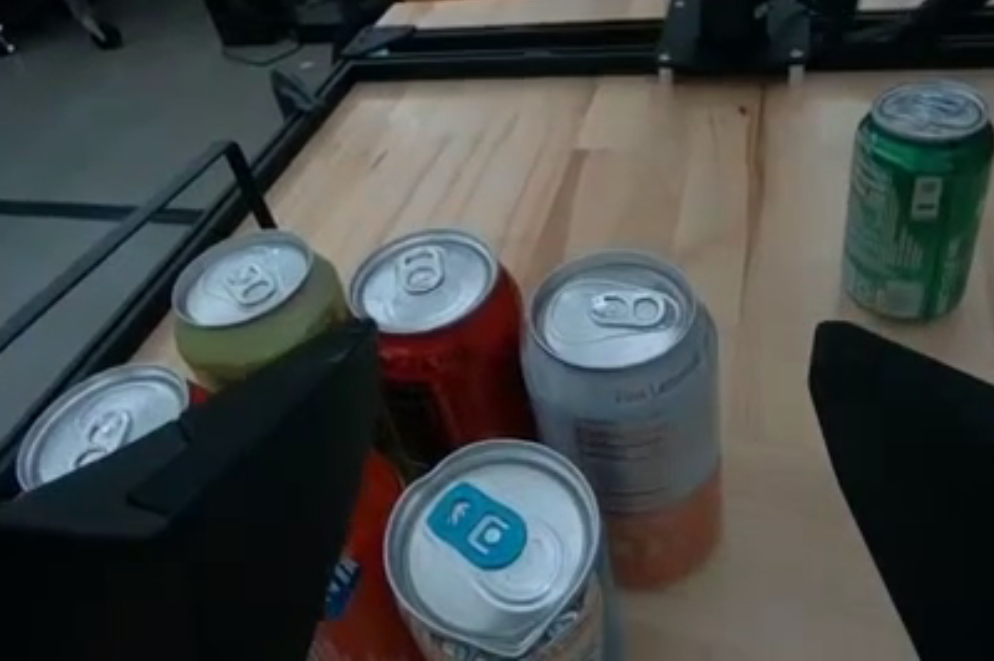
[request] If the screen darkens row by row starting at the bottom, which of the green can seen at (925, 135) or the red Zero can seen at (433, 287) goes dark first?
[reply] the red Zero can
[request] If this image were projected onto a thin screen and watched from behind the screen, would the green can seen at (925, 135) appear to the left or right of the orange-red can seen at (351, 624)?
[reply] left
[request] A point further along the ray from the green can seen at (925, 135) past the orange-red can seen at (351, 624) lies on which side of the orange-red can seen at (351, 624), left or right?
[reply] left
[request] Sweeping left in the camera image, does the gripper travel toward or away from the red Zero can seen at (433, 287)?
[reply] toward
